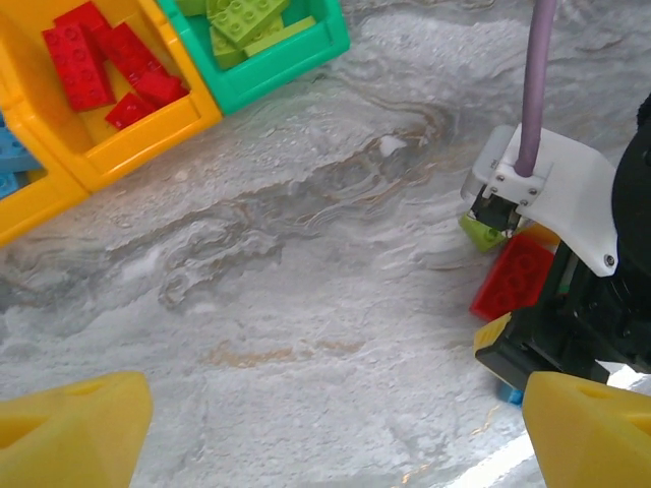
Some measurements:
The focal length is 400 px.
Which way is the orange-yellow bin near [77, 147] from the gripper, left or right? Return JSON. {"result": "left"}
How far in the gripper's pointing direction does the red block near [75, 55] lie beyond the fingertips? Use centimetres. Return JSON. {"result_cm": 29.3}
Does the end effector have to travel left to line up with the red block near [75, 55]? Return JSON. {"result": true}
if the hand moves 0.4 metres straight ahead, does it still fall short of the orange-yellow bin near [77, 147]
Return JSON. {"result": false}
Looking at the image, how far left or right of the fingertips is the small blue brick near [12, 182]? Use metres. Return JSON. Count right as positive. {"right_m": -0.265}
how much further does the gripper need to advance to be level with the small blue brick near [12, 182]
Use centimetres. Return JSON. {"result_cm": 24.3}
